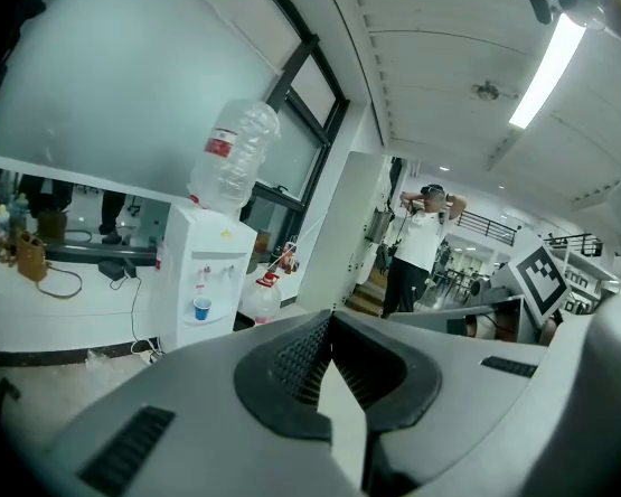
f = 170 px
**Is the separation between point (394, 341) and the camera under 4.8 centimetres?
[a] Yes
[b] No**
b

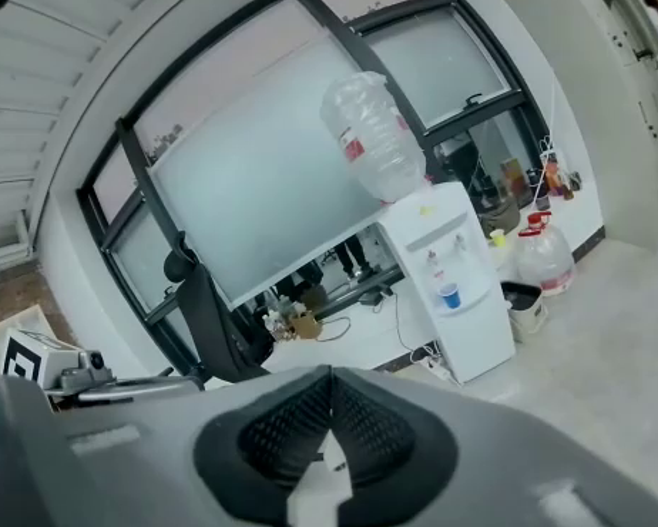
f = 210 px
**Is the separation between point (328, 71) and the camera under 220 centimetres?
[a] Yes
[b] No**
a

